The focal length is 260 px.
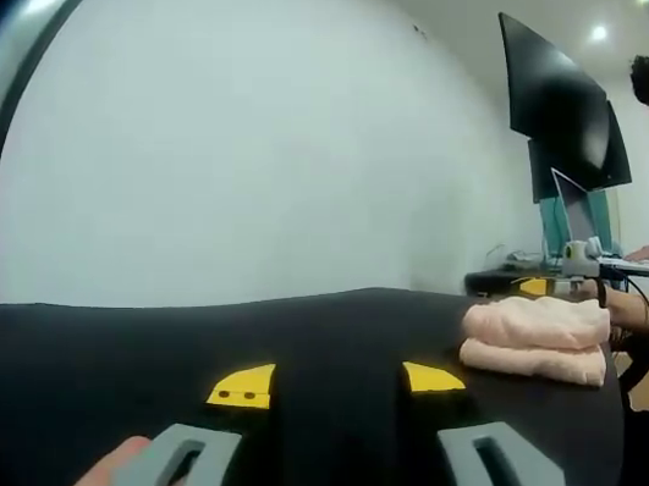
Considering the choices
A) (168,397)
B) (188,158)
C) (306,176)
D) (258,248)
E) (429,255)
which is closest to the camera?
(168,397)

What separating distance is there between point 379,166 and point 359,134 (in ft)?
0.438

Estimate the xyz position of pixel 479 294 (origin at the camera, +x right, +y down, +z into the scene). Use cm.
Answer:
(83.6, 27.4, 119.7)

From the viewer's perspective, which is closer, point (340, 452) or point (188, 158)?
point (340, 452)

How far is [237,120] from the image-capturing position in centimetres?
59.5

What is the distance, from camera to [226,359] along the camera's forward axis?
25.1 centimetres

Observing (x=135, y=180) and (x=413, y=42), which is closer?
(x=135, y=180)

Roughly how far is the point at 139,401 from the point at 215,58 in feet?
2.555

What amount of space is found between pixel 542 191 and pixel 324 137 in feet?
3.272

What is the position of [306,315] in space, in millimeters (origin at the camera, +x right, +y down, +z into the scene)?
(-35, 135, 468)

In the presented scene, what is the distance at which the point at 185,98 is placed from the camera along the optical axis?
50.9 cm

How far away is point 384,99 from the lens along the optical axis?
91.2 centimetres

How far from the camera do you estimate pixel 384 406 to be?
0.156 meters

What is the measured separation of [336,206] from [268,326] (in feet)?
1.527

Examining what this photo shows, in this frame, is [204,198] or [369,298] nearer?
[204,198]

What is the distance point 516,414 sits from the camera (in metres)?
0.111

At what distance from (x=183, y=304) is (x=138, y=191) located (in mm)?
280

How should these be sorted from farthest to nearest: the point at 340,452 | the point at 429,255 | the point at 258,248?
1. the point at 429,255
2. the point at 258,248
3. the point at 340,452

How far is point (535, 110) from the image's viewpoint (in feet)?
1.371

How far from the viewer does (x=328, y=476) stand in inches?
3.49

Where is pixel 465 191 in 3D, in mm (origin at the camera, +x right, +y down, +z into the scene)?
(754, -289, 1233)

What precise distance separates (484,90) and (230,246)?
2282 mm

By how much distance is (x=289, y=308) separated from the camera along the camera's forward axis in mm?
538
